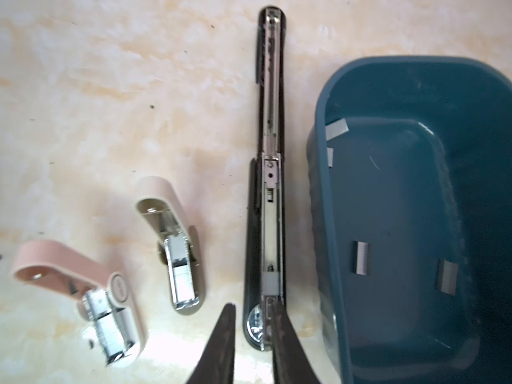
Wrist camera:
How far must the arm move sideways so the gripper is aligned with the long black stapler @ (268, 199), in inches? 0.6 in to the right
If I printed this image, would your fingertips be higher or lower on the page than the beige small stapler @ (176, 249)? lower
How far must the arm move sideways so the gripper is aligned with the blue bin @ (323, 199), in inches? 1.8 in to the right
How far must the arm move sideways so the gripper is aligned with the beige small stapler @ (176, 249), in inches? 2.3 in to the left
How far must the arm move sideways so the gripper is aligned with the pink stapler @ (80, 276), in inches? 4.3 in to the left
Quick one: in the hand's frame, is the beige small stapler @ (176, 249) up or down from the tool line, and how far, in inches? 1.0 in down
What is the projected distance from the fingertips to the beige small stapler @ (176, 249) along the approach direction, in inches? 2.8 in
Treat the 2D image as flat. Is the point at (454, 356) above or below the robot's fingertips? below
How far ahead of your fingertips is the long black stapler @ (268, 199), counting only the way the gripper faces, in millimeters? 91 mm
